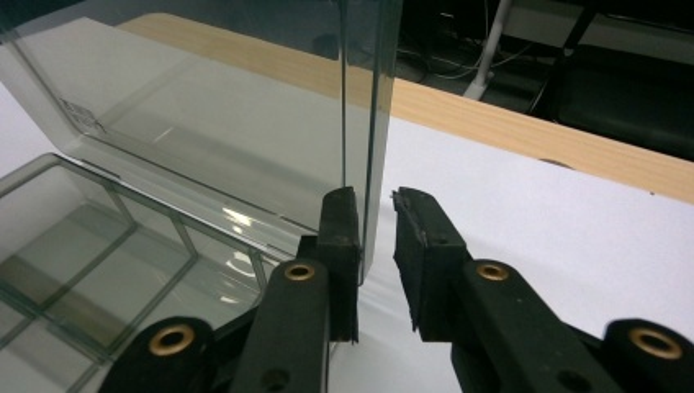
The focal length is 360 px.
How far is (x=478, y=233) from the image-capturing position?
0.223 m

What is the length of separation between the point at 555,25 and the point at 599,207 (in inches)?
53.18

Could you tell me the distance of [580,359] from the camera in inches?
1.89

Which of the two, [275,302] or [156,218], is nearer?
[275,302]

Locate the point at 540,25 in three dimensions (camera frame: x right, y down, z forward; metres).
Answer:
(0.722, -0.635, 1.302)

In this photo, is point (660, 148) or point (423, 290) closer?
point (423, 290)

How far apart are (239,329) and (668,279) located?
251 millimetres

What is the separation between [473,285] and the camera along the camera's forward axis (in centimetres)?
6.5

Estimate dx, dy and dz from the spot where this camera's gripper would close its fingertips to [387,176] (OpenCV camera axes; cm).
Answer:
(2.1, -2.3, 14.5)

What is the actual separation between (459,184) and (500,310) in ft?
0.670

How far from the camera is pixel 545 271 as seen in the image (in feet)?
0.677

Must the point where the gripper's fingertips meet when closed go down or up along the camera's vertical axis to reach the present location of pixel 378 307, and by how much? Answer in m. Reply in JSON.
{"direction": "down", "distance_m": 0.050}

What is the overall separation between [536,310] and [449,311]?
2.1 cm

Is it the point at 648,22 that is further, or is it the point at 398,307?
the point at 648,22

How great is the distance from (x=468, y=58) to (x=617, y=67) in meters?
0.951

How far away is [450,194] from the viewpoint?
24.6cm

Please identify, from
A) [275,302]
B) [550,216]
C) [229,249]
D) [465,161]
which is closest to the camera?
[275,302]

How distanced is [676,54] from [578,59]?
1.441ft

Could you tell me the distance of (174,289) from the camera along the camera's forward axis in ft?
0.627

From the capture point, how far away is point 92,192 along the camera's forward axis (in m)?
0.215

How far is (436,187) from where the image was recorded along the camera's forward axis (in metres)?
0.250

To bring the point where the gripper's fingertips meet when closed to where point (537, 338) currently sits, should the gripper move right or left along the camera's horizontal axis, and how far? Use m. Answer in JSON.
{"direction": "right", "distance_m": 0.019}

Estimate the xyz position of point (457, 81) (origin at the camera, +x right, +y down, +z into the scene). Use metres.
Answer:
(0.499, -0.517, 1.580)

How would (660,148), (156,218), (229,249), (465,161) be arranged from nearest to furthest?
(229,249) < (156,218) < (465,161) < (660,148)

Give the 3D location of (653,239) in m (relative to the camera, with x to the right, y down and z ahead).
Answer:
(0.196, 0.027, 0.224)

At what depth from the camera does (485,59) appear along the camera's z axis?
143.6 cm

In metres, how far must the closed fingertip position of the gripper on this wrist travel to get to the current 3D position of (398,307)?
0.093
